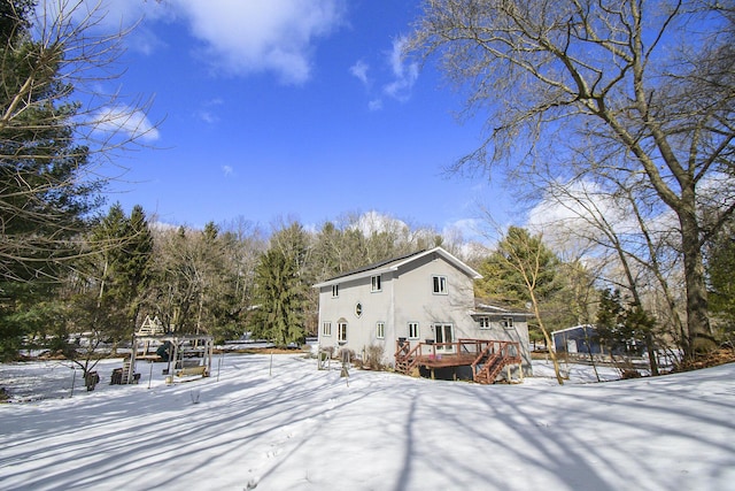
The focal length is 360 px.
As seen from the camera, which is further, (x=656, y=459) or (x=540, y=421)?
(x=540, y=421)

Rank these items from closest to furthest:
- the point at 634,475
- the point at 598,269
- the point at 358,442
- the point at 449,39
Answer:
the point at 634,475
the point at 358,442
the point at 449,39
the point at 598,269

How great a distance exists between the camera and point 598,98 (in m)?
8.82

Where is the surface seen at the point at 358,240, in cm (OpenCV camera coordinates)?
(-101, -54, 4197)

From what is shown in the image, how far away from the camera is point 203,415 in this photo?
27.8ft

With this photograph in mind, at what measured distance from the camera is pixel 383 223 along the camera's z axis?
44562 mm

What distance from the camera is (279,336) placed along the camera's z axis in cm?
3127

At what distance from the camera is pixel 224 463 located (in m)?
4.51

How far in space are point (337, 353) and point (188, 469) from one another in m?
19.2

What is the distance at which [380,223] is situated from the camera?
44.8m

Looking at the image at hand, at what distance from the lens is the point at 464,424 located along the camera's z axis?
5059 millimetres

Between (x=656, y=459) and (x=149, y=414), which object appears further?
(x=149, y=414)

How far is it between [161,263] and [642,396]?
1279 inches

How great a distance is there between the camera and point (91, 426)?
803cm

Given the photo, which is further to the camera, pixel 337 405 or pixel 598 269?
pixel 598 269

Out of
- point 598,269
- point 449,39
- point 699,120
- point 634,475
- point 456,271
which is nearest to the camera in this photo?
point 634,475

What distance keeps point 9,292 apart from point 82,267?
5.53m

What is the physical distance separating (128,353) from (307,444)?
94.0ft

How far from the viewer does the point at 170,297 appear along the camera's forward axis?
94.4 ft

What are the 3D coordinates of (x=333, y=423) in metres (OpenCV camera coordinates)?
(-0.57, 2.99, 6.00)

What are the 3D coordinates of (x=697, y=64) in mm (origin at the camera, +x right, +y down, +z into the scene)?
(6705, -3662, 7258)

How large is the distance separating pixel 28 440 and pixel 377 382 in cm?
953

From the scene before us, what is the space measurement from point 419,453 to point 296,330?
28.7m
